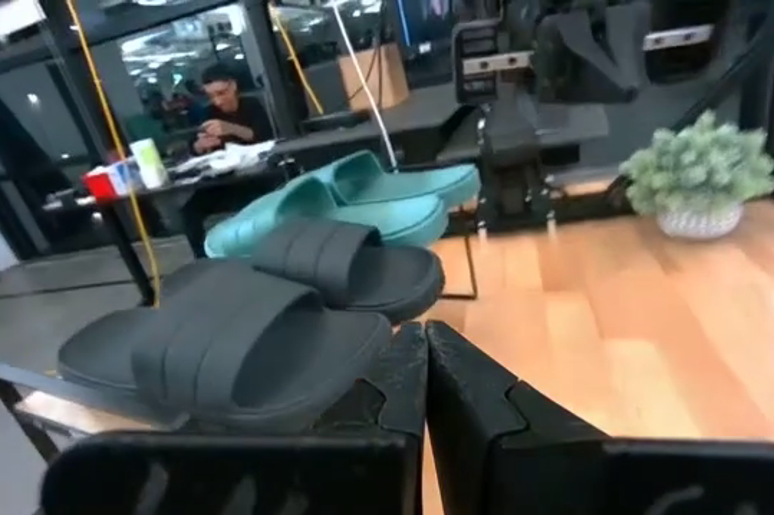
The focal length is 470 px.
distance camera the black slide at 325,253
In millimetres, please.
Roughly 301 mm

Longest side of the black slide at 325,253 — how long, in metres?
Roughly 0.122 m

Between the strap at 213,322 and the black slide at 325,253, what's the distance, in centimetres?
Roughly 8.6 cm

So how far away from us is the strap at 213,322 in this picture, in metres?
Roughly 0.243 m

